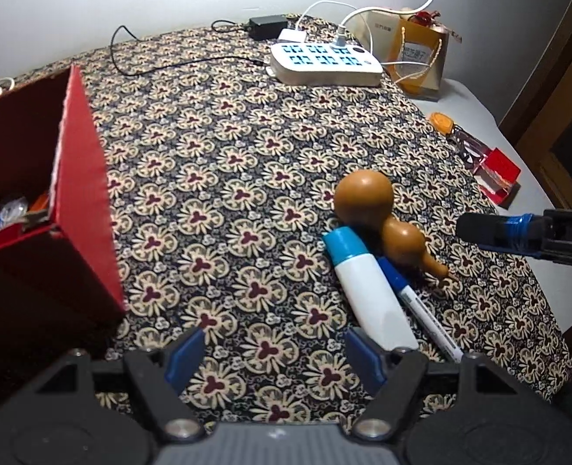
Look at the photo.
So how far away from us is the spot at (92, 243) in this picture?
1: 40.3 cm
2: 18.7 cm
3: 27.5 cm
2

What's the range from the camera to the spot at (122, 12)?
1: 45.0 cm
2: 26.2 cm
1

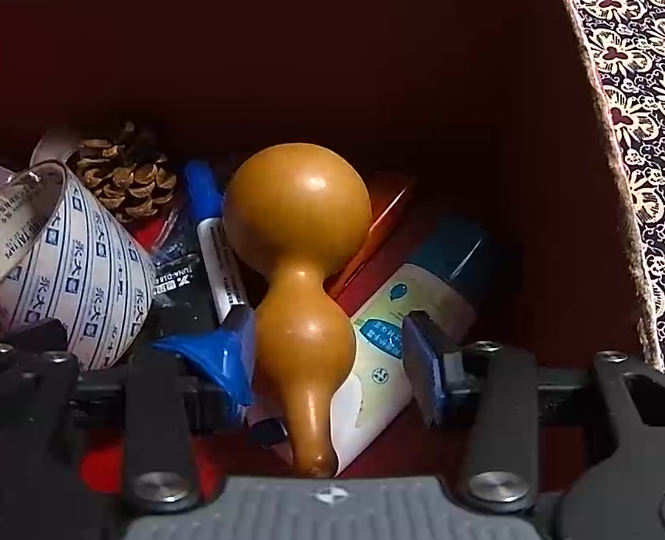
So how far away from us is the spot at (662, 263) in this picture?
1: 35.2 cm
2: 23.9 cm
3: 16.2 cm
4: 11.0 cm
2

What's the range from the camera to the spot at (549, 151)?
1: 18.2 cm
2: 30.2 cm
1

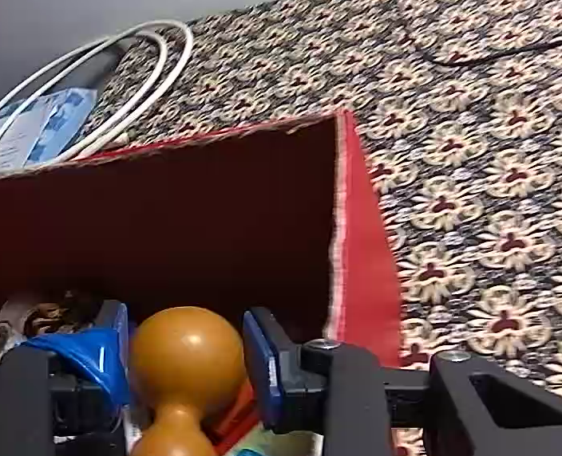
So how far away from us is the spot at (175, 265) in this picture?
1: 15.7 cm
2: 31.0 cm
2

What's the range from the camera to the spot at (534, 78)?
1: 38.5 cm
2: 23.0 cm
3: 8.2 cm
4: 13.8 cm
1

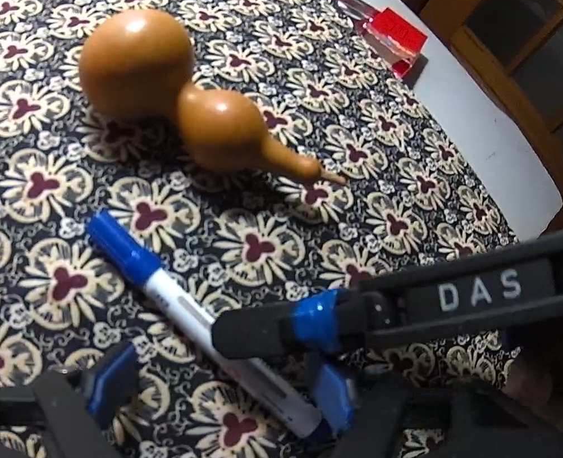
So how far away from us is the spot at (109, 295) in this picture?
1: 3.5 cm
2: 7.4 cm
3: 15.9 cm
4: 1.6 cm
3

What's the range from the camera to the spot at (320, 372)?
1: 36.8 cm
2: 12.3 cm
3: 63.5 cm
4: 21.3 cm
2

